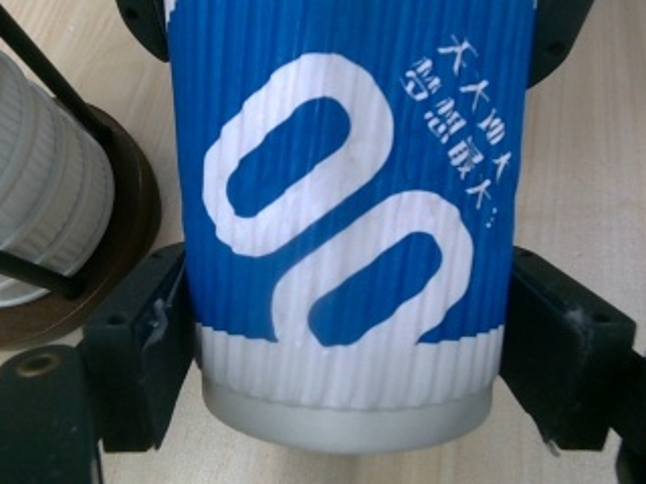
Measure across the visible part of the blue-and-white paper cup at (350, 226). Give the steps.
Physical span ≈ 4.7 cm
Edges: (184, 226), (511, 226)
Apparent span = 511 - 184 = 327 px
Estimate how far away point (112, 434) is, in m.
0.067
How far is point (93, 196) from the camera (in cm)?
15.6
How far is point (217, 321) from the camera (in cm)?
6.6
